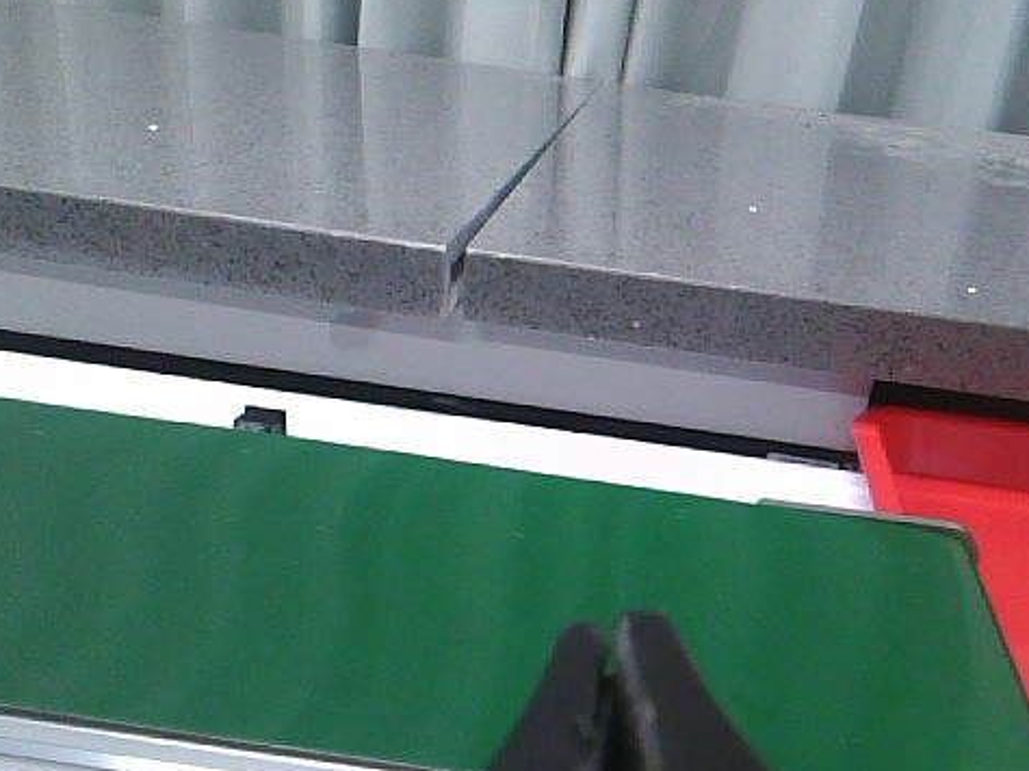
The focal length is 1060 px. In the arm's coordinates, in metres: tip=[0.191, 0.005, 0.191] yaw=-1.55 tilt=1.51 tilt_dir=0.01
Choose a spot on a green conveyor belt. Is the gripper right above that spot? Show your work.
Green conveyor belt: pixel (170, 577)
Where the gripper would land: below the image
Error right in the image: about -0.121 m
Error up in the image: about 0.170 m
Image right, in the arm's axes = (cos(yaw), sin(yaw)) = (cos(-1.55), sin(-1.55)) = (0.021, -1.000)
Image up, in the arm's axes = (-sin(yaw), cos(yaw)) = (1.000, 0.021)
Move = error right * image right + error up * image up = -0.121 * (0.021, -1.000) + 0.170 * (1.000, 0.021) = (0.167, 0.125) m
Target = tip + move = (0.191, 0.005) + (0.167, 0.125) = (0.358, 0.130) m
Length of the move = sqrt(0.167^2 + 0.125^2) = 0.209 m
Lined up (within 0.02 m)? 0.209 >= 0.02, so no
